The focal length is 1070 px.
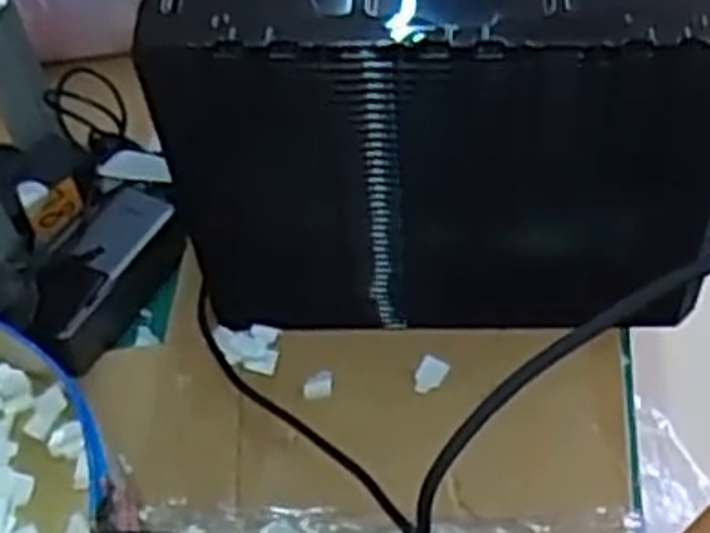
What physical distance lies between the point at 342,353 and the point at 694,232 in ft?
0.826

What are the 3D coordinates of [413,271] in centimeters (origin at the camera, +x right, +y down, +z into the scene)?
(4.0, 0.2, 71.7)

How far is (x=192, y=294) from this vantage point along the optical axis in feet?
2.435

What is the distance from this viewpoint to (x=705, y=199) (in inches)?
25.31

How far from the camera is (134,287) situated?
31.11 inches

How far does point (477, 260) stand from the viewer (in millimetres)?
705

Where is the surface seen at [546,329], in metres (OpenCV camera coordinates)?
(0.136, 0.044, 0.751)

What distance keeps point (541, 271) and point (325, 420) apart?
0.175m

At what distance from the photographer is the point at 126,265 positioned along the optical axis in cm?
76.4

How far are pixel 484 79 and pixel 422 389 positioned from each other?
0.256 metres

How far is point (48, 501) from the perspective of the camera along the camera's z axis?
0.677 meters

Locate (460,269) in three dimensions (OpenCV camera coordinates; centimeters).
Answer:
(7.2, 0.1, 71.3)

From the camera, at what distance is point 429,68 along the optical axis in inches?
21.58

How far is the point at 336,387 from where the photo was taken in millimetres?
732

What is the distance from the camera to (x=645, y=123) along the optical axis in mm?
580

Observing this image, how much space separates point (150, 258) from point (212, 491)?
25.9cm
